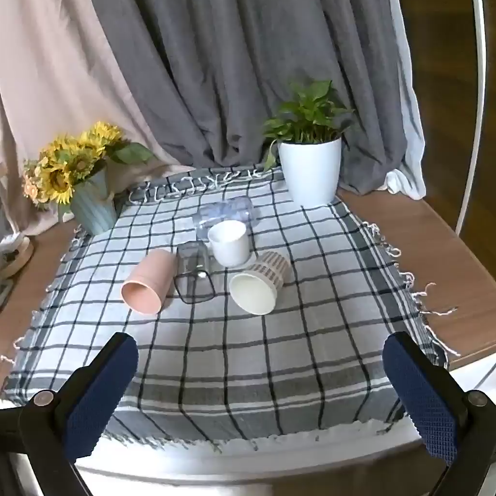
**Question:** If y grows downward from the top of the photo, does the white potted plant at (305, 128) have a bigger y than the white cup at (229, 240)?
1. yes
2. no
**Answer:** 2

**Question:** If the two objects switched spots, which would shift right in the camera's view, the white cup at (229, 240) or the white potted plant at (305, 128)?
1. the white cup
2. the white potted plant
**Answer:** 1

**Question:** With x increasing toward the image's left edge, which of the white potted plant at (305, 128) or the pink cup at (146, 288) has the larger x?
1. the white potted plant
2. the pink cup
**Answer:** 2

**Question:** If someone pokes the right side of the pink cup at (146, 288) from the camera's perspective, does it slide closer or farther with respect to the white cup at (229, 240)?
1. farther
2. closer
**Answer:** 1

